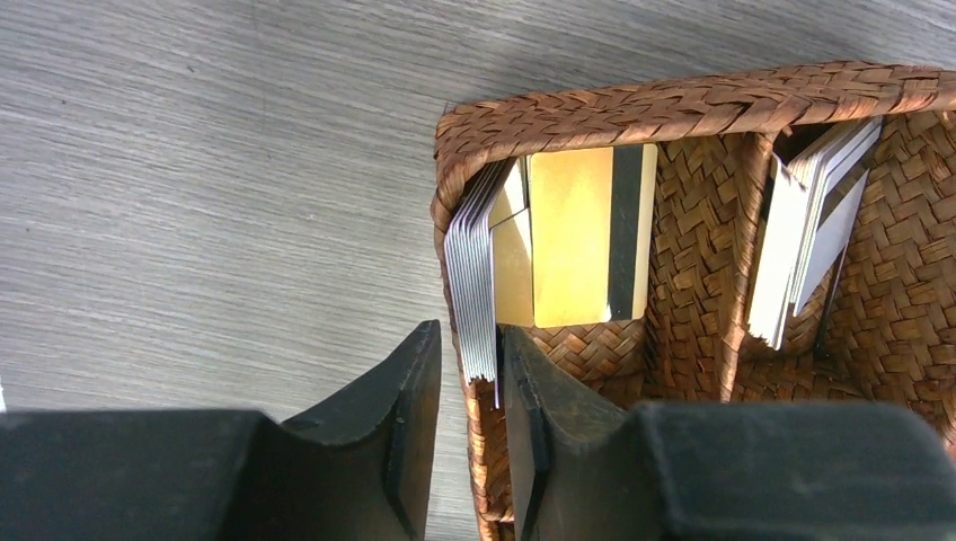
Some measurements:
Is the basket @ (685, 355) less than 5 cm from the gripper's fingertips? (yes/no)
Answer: no
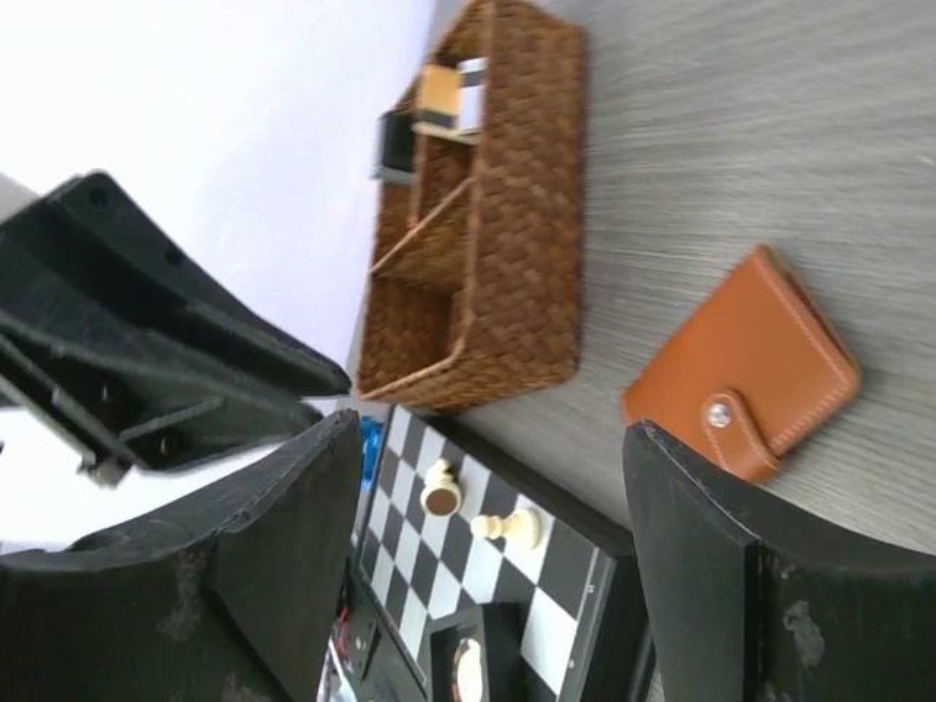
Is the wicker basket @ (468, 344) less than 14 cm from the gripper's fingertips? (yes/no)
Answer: no
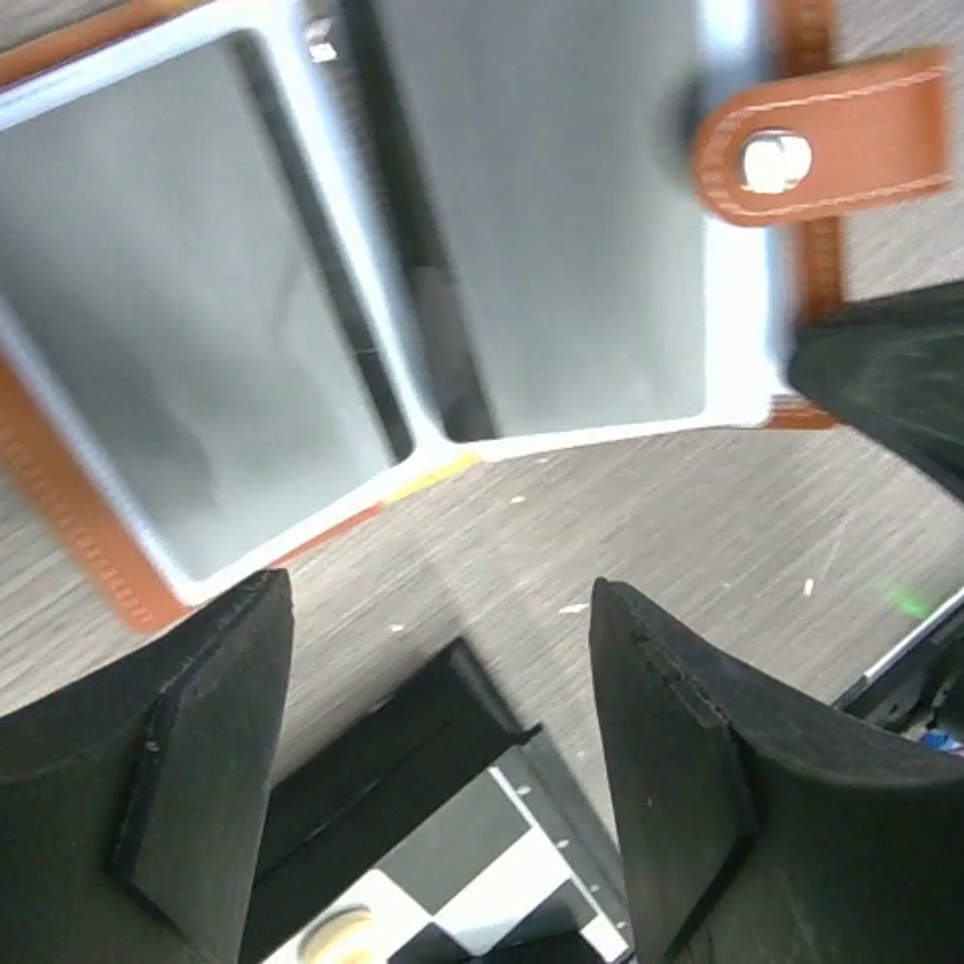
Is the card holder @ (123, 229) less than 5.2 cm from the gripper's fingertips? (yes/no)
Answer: no
